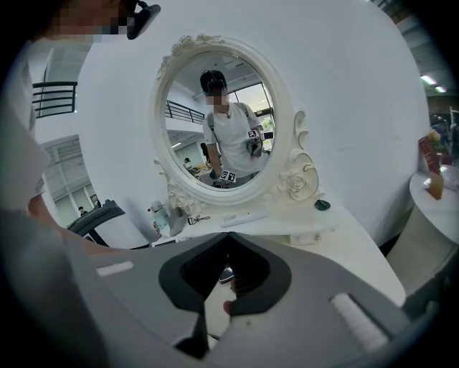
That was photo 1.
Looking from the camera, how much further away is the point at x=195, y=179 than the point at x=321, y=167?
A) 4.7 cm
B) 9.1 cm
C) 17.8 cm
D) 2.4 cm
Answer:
C
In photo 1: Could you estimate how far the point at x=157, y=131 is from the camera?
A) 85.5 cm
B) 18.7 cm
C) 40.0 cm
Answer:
C
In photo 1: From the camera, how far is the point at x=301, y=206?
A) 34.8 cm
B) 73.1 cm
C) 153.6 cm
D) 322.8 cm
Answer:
A
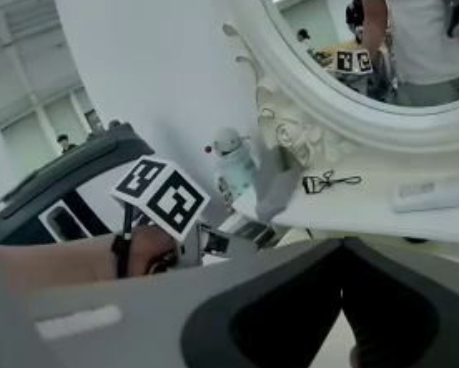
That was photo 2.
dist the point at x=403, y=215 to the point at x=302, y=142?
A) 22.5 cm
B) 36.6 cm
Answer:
A
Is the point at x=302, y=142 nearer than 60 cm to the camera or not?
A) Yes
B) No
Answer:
A
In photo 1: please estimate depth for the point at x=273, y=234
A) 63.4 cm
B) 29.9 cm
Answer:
B
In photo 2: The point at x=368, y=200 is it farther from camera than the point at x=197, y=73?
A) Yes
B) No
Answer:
B
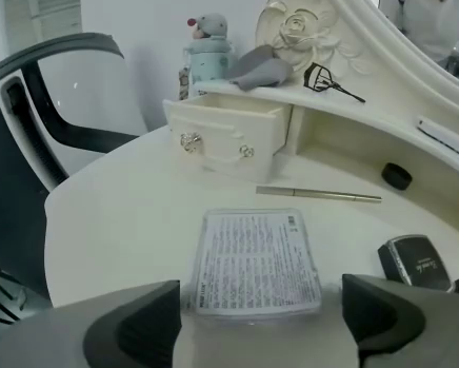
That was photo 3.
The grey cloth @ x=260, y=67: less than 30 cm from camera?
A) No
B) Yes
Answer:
B
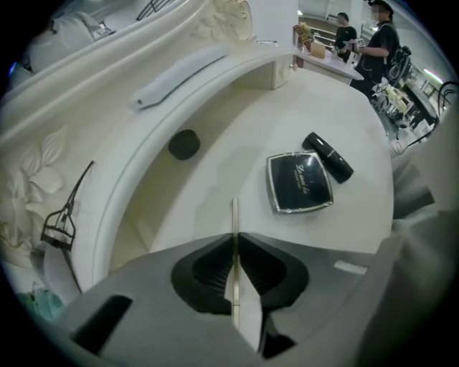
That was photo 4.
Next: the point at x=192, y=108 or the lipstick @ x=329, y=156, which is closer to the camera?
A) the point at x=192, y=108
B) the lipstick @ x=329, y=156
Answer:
A
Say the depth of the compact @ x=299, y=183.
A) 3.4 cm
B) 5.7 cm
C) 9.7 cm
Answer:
C
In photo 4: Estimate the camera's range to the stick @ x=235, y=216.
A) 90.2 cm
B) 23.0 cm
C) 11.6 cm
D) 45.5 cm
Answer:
C
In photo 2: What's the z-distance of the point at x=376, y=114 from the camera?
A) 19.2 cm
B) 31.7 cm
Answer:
B
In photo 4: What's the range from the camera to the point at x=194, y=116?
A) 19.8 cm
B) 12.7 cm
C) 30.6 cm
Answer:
A
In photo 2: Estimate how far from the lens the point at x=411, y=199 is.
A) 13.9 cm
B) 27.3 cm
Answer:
B
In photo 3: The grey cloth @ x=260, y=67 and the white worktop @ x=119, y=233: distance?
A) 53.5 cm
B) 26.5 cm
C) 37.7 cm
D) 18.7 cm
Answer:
B
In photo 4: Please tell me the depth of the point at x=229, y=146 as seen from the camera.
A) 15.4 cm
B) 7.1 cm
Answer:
A
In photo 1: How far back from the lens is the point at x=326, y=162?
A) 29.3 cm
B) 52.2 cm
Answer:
A
